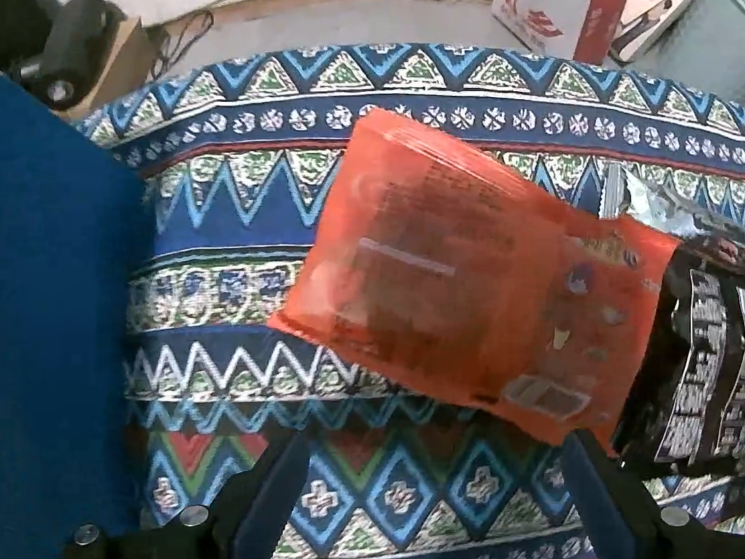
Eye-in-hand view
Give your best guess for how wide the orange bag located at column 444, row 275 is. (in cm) 9
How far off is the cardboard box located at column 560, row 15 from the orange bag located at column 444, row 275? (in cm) 54
